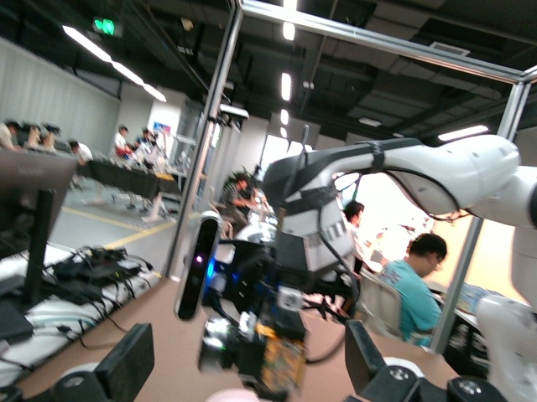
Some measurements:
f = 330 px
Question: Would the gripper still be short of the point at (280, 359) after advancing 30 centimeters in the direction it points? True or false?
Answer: False

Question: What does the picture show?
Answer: A white robot arm over a brown tabletop in a busy lab, with people working at desks in the background.

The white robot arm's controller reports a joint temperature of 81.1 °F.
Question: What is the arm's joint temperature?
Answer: The arm's joint temperature is 81.1 °F.

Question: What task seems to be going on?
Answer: A robot arm seems to be being set up or tested at a table, though it isn't clearly handling any object.

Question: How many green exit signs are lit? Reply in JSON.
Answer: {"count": 1}

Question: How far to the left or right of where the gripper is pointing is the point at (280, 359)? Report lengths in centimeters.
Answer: 1.9 centimeters right

